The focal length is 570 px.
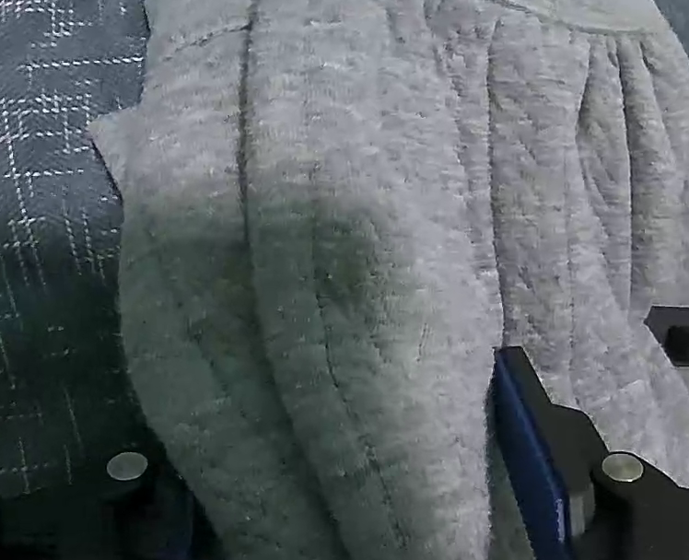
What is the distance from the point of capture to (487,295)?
11.8 centimetres

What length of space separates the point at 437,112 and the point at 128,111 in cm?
7.2

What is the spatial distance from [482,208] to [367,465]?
6.6 cm

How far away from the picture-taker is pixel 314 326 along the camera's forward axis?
0.311 ft

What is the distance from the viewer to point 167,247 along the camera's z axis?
0.330 feet

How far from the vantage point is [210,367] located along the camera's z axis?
0.096 m

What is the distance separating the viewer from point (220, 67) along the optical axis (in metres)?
0.110

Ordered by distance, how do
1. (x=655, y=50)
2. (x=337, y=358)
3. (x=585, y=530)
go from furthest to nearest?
(x=655, y=50)
(x=337, y=358)
(x=585, y=530)

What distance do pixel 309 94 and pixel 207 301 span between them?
0.139 ft

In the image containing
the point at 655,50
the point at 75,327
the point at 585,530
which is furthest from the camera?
the point at 655,50

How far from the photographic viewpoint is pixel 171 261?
0.329ft

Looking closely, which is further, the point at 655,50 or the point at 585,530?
the point at 655,50

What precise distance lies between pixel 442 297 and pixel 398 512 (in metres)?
0.039

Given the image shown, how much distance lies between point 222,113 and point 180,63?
0.71 inches

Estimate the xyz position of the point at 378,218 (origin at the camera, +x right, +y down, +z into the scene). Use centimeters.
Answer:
(0.6, -1.1, 9.9)

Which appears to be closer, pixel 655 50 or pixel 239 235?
pixel 239 235

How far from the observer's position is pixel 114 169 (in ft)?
0.395

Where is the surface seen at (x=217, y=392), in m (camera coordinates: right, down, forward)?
(-0.022, 0.020, 0.095)

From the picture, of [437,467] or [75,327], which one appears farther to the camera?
[75,327]

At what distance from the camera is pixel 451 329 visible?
102 millimetres

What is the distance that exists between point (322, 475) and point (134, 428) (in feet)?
0.162

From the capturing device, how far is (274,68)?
0.105 metres

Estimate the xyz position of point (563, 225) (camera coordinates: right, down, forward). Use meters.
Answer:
(0.054, -0.013, 0.135)
